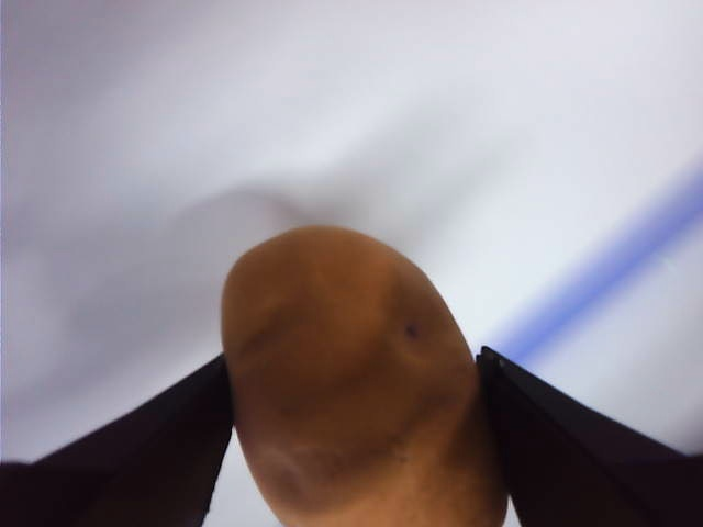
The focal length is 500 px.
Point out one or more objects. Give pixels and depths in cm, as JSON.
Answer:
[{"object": "tan potato", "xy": [357, 384], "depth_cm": 9.4}]

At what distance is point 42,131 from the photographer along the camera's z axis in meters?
0.141

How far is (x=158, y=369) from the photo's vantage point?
0.169 metres

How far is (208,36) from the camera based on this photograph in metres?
0.141

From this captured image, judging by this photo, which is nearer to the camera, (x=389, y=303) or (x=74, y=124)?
(x=389, y=303)

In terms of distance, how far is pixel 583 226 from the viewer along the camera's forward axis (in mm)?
196

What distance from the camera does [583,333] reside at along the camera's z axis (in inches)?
8.37

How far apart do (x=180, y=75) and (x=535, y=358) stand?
17.2cm

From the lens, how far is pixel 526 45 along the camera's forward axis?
170mm

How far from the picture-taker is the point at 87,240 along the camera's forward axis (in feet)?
0.501

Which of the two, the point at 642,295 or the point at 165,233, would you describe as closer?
the point at 165,233

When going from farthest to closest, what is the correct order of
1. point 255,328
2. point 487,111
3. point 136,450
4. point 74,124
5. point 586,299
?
point 586,299 > point 487,111 > point 74,124 > point 255,328 > point 136,450

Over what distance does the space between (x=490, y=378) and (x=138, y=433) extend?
75mm

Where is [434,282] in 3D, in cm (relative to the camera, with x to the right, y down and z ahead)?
(2.8, 0.7, 18.8)

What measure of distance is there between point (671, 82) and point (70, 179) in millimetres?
210

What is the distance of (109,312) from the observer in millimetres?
160

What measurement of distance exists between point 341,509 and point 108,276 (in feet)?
0.357

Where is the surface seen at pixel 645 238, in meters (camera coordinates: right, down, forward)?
(0.117, -0.011, 0.206)
